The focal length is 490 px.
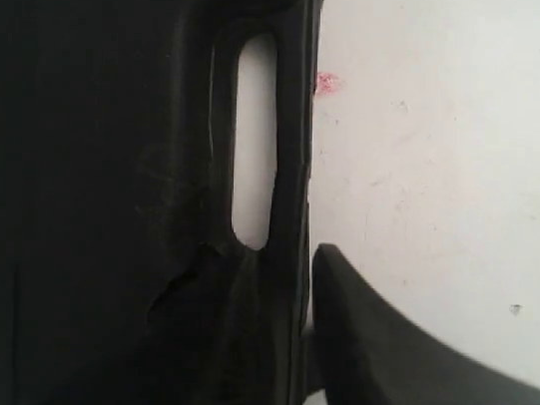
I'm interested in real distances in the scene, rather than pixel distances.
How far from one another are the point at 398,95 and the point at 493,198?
0.06m

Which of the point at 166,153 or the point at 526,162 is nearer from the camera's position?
the point at 166,153

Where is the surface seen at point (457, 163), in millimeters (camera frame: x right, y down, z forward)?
(81, -17, 212)

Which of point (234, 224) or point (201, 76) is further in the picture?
point (234, 224)

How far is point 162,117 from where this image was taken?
0.18 m

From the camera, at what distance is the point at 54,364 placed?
207mm

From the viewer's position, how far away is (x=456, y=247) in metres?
0.22

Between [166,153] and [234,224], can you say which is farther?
[234,224]

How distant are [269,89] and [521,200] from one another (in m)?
0.12

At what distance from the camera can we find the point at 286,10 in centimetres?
18.2

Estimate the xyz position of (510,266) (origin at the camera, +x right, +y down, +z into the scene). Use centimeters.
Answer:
(10.2, 2.7, 21.1)

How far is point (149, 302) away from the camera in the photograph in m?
0.19

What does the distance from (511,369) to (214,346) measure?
0.18 meters

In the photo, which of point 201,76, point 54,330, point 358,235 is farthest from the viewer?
point 358,235

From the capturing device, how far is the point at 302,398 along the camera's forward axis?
22.5cm

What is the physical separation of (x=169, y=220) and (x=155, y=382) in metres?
0.13

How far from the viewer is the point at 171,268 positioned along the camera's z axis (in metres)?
0.19

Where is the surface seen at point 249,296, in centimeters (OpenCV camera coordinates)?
(-0.8, 3.6, 19.3)

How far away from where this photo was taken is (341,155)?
22.4 centimetres

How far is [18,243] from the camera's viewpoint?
0.21m

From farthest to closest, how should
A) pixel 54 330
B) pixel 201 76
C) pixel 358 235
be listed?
1. pixel 358 235
2. pixel 54 330
3. pixel 201 76

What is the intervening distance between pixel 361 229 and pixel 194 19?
11.6 cm

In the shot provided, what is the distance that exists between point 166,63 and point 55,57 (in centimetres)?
4.7
